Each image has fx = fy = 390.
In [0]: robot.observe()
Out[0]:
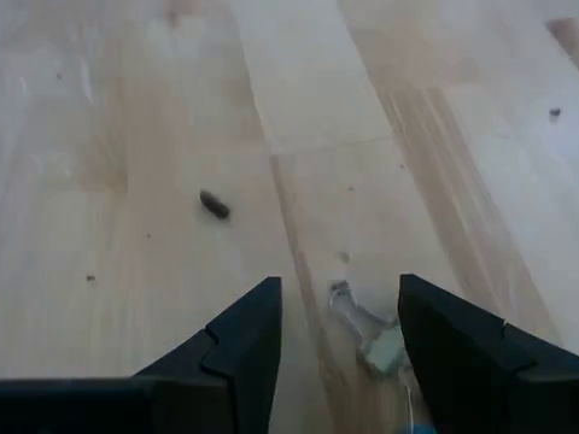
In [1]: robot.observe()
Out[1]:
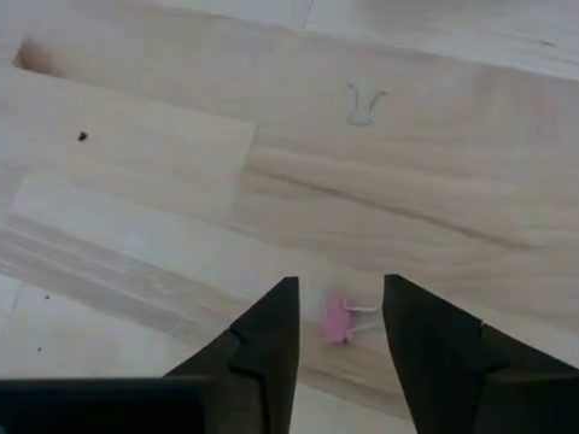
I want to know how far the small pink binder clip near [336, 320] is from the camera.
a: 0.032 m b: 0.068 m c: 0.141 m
c

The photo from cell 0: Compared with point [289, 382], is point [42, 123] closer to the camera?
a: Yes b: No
b

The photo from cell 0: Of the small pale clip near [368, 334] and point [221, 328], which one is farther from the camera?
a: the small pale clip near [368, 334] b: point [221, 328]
a

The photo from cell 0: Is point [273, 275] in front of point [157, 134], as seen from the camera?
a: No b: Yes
b

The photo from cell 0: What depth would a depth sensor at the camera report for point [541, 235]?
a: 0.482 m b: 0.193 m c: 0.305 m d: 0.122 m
d

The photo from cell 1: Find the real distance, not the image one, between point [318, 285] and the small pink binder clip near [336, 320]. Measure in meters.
0.014 m.

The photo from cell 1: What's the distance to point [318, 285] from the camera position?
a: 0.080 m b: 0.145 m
b

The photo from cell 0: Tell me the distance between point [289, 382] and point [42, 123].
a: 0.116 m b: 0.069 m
a

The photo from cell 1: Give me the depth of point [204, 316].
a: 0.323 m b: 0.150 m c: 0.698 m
b

